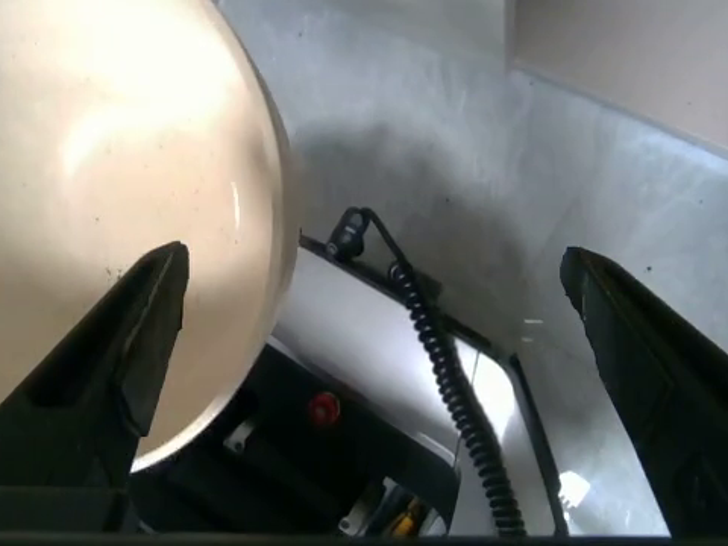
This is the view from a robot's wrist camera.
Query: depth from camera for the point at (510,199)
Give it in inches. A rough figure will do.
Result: approx. 24 inches
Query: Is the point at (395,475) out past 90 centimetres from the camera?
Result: no
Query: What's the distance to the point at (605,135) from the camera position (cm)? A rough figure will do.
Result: approx. 56 centimetres
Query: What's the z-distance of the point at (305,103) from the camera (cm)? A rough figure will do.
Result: approx. 68 centimetres
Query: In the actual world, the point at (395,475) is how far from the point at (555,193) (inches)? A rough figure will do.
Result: approx. 14 inches
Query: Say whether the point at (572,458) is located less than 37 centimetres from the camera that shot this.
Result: no
